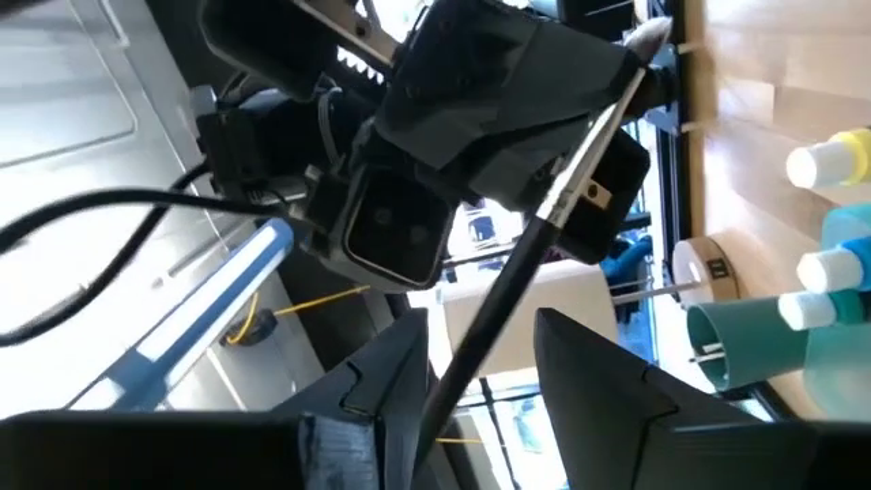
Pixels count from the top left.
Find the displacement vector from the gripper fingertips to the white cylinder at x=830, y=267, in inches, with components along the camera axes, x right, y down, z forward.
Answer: (9.4, -0.3, 6.6)
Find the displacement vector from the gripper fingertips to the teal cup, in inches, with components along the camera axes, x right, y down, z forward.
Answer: (10.6, 2.0, 11.5)
